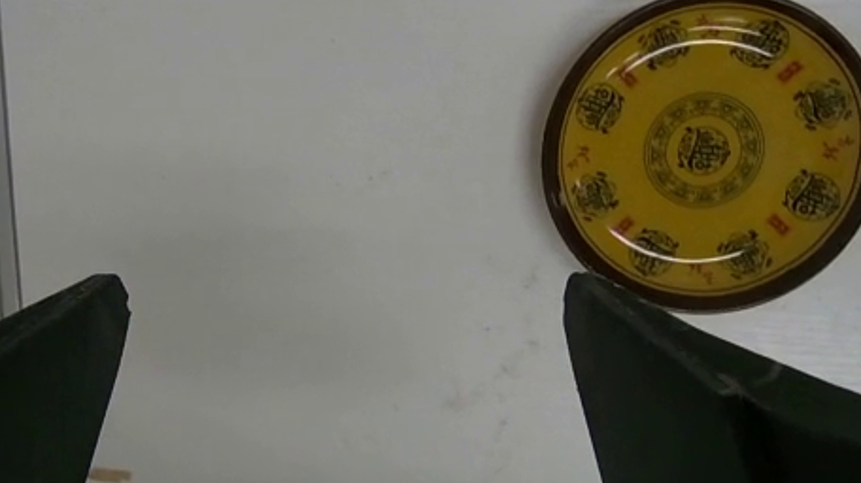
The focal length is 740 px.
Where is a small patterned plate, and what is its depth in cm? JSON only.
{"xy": [712, 142], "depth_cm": 34.6}
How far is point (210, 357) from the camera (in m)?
0.41
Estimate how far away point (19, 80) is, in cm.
39.1
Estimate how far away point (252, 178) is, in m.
0.39
